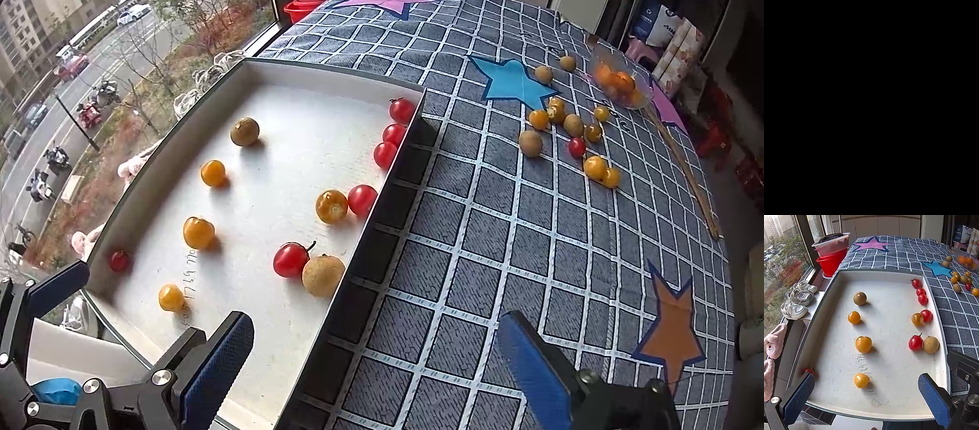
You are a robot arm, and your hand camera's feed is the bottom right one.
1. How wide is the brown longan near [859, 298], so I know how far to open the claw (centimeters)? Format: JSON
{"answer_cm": 2.7}
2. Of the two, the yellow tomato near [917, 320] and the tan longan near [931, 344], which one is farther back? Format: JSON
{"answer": "yellow tomato"}
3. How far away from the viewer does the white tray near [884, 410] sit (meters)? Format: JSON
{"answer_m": 0.144}
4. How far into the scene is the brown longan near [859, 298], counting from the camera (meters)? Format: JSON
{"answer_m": 0.227}
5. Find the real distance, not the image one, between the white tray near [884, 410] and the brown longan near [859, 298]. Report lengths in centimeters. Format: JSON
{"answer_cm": 19.1}
